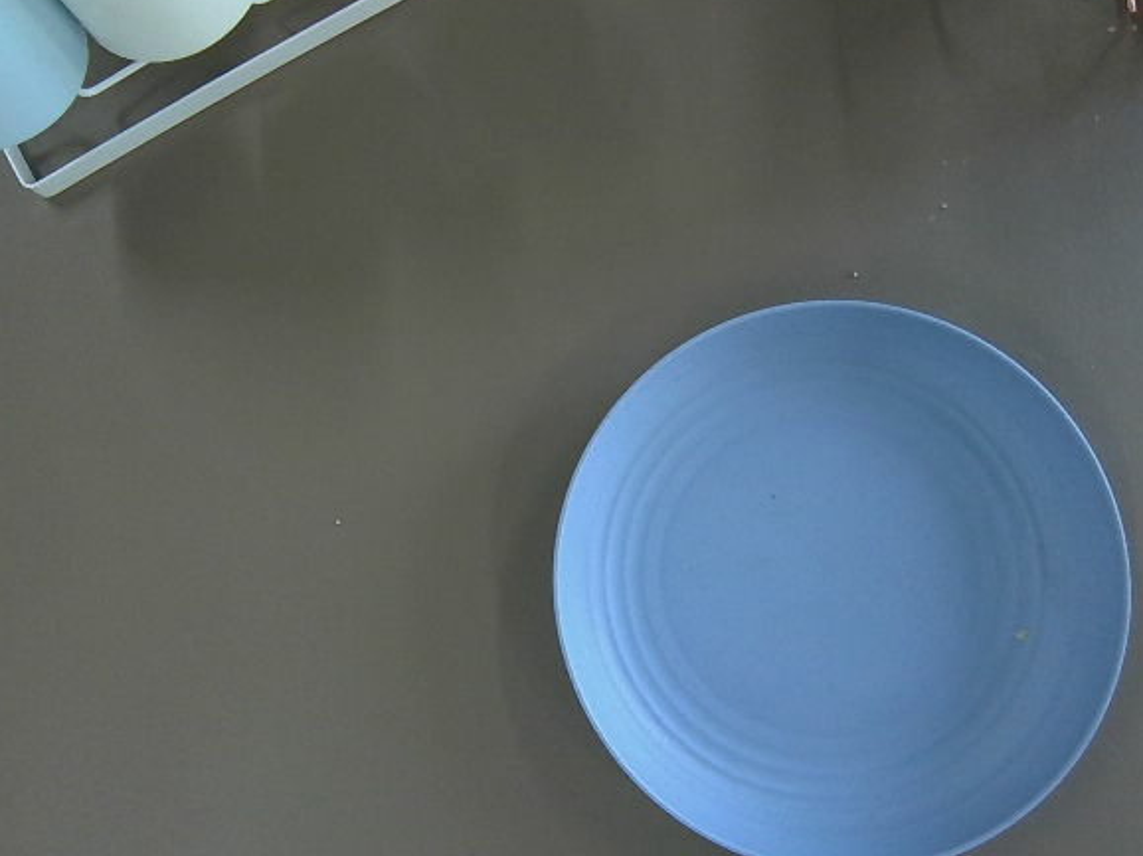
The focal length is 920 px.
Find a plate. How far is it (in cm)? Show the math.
Pixel: (841, 594)
Edges: (554, 588), (1130, 588)
Size in pixels = 1130 - 554 = 576 px
True size ~ 22.8 cm
Distance = focal length * true size / size in pixels = 920 * 22.8 / 576 = 36.4 cm
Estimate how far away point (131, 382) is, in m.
0.417
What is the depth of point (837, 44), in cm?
40.9
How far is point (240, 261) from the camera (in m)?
0.418
